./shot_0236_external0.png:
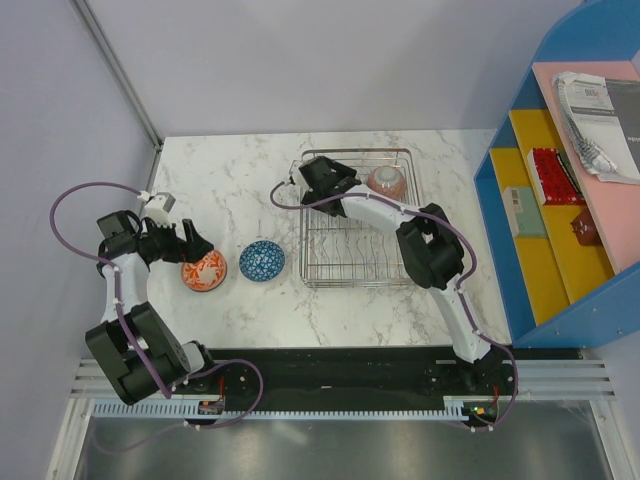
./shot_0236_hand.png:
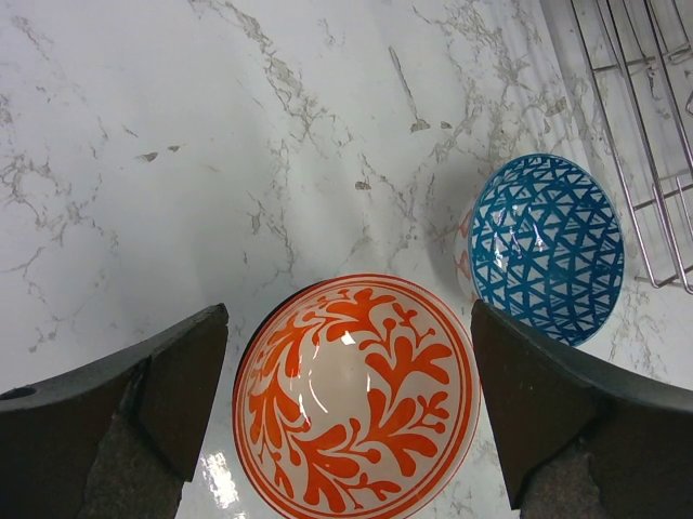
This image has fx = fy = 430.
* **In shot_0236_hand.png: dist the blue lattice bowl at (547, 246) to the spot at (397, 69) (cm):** 16
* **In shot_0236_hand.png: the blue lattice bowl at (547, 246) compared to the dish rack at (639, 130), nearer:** blue lattice bowl
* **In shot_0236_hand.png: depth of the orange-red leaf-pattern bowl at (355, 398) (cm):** 23
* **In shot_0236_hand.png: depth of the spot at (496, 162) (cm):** 31
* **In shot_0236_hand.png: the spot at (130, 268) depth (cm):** 23
